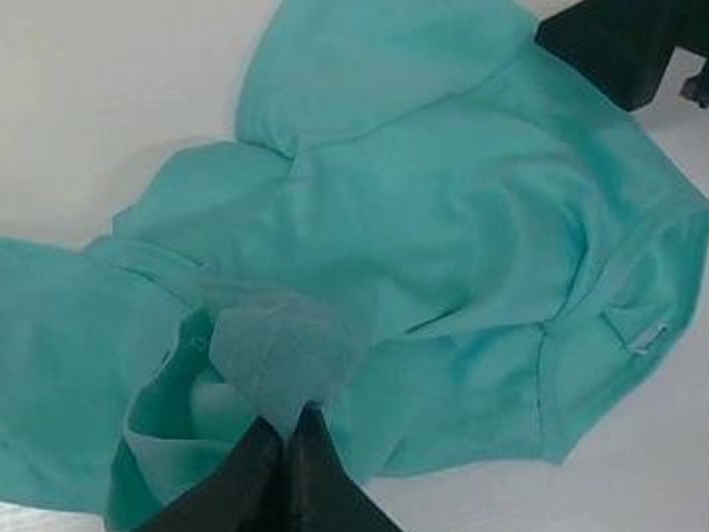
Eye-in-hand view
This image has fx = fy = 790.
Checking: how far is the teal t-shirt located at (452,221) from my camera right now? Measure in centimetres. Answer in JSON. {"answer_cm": 44.6}
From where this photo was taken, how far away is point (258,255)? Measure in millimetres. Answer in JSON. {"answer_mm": 407}
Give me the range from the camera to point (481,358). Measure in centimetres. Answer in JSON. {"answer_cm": 44.2}
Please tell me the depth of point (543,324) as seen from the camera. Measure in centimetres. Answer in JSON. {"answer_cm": 44.7}
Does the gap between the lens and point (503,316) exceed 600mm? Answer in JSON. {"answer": false}
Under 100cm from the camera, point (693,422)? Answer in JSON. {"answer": true}
